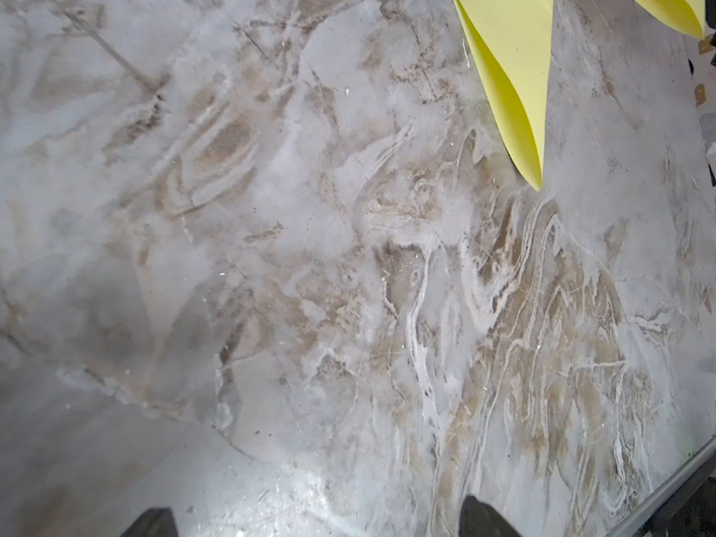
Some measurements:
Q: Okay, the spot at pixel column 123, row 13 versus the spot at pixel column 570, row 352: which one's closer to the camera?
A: spot at pixel column 123, row 13
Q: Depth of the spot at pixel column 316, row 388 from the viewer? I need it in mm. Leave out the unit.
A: 164
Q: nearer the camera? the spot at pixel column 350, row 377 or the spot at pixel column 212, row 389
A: spot at pixel column 212, row 389
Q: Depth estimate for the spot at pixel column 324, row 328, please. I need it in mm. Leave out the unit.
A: 171
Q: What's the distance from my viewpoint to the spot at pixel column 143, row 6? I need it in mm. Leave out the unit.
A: 145
